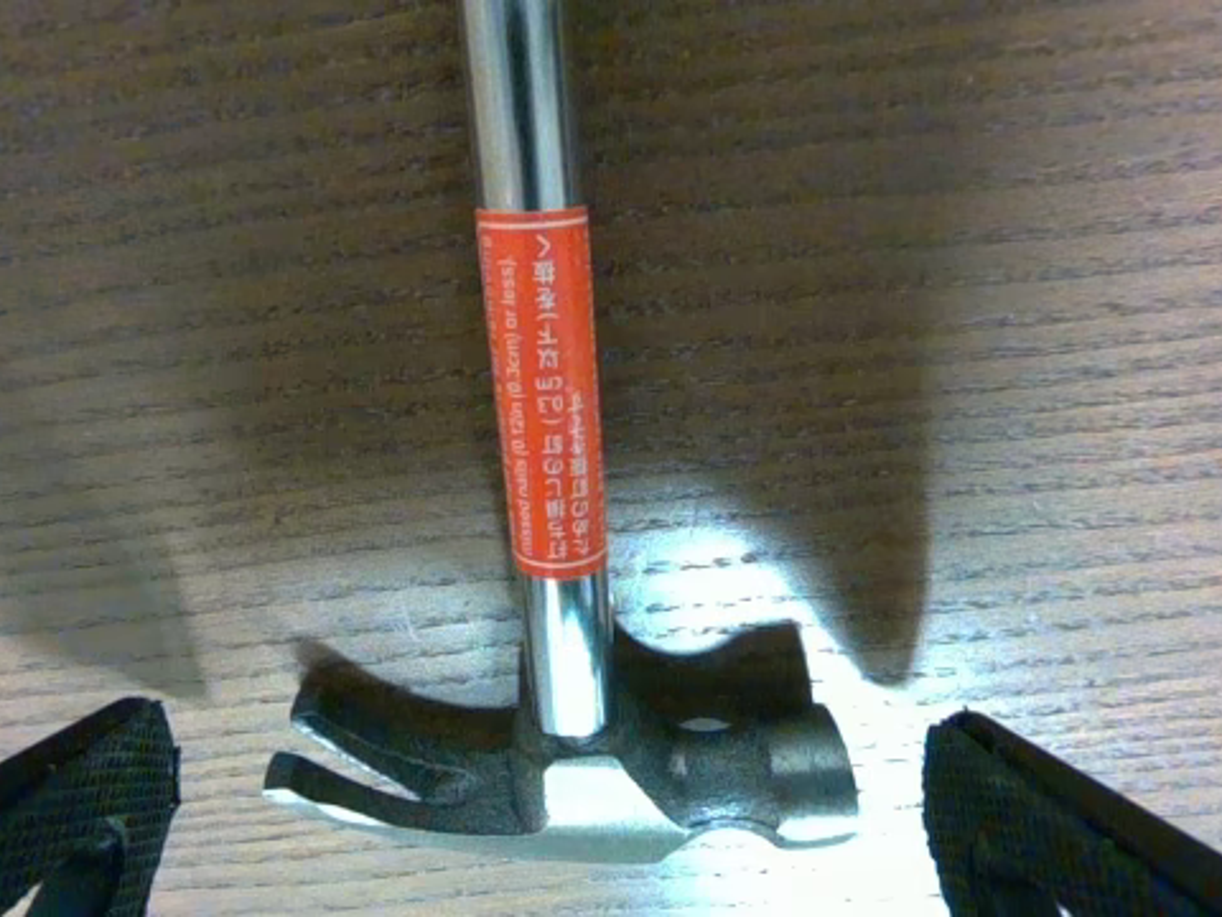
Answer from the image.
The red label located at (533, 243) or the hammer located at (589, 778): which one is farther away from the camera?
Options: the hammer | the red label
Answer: the hammer
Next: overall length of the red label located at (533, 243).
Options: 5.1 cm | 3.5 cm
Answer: 3.5 cm
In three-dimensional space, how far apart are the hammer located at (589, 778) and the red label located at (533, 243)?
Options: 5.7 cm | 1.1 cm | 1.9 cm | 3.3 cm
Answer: 5.7 cm
